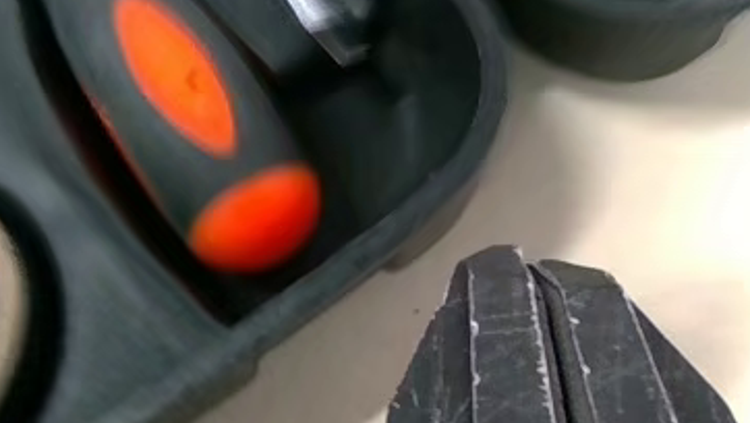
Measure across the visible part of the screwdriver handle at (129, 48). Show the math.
Real span ≈ 2.5 cm
Endpoints: (78, 82), (196, 4)
Apparent span = √((196 − 78)² + (82 − 4)²) = 141 px
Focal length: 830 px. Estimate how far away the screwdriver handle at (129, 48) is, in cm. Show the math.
Depth = focal length × real span ÷ apparent span = 830 × 2.5 ÷ 141 = 14.7 cm
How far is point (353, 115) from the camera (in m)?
0.16
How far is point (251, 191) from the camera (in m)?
0.13
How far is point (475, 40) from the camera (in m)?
0.14
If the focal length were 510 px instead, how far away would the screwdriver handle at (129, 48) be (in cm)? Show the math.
Depth = focal length × real span ÷ apparent span = 510 × 2.5 ÷ 141 = 9.0 cm
